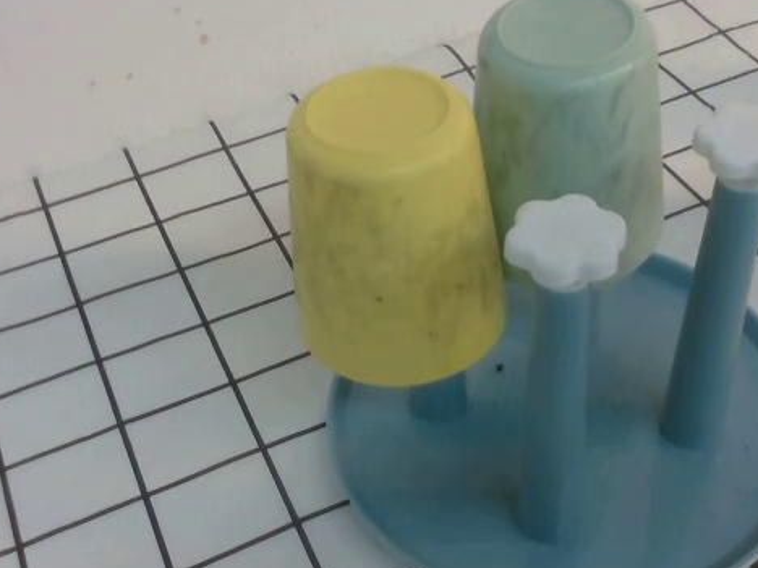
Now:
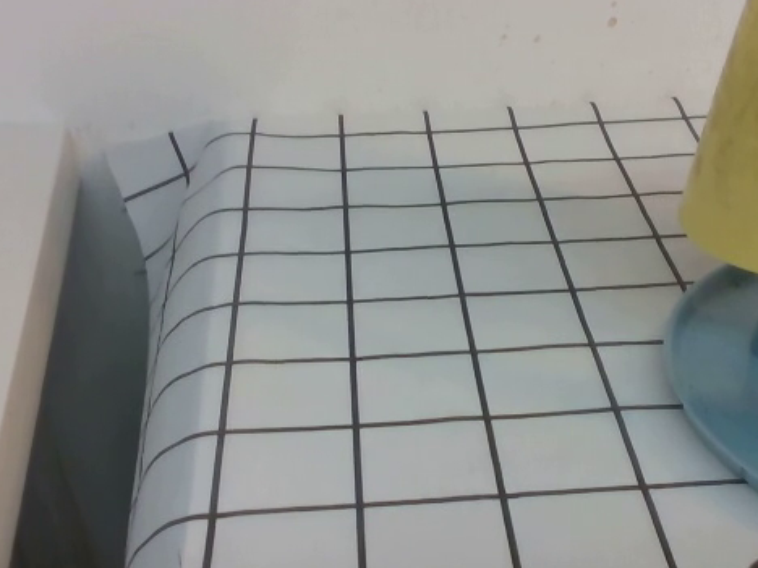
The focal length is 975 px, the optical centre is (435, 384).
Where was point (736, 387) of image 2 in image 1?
[403, 460]
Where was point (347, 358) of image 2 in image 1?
[12, 547]
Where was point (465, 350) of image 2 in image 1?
[136, 496]
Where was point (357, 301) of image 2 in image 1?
[9, 467]
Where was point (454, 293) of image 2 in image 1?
[112, 424]
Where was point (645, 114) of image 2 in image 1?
[269, 123]
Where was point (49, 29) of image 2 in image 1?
out of view
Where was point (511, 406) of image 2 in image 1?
[195, 554]
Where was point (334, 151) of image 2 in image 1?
out of view
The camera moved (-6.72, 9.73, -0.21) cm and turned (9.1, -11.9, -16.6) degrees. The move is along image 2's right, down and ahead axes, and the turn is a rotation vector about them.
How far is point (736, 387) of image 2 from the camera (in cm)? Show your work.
In image 1: (403, 460)
Lens distortion: small
Corrected for the turn = (403, 460) rotated by (-9.1, 11.9, 16.6) degrees = (562, 636)
Shift in y = 636 − 387 = 249 px
Pixels from centre = 636 − 384 = 252 px
Depth = (focal length × move down − pixels from centre × move ahead) / shift = (975 × 9.73 − 252 × (-0.21)) / 249 = (9486.75 − (-52.92)) / 249 = 9539.67 / 249 = 38.3 cm
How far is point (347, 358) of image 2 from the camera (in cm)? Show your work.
In image 1: (12, 547)
Lens distortion: small
Corrected for the turn = (12, 547) rotated by (-9.1, 11.9, 16.6) degrees = (176, 596)
Shift in y = 596 − 358 = 238 px
Pixels from centre = 596 − 384 = 212 px
Depth = (focal length × move down − pixels from centre × move ahead) / shift = (975 × 9.73 − 212 × (-0.21)) / 238 = (9486.75 − (-44.52)) / 238 = 9531.27 / 238 = 40.0 cm
